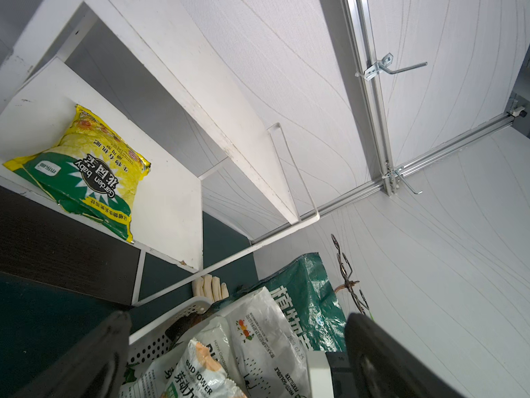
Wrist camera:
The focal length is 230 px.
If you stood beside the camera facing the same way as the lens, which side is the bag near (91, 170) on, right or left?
left

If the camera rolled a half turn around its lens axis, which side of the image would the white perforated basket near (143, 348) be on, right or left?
right

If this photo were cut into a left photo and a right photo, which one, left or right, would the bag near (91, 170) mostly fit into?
left

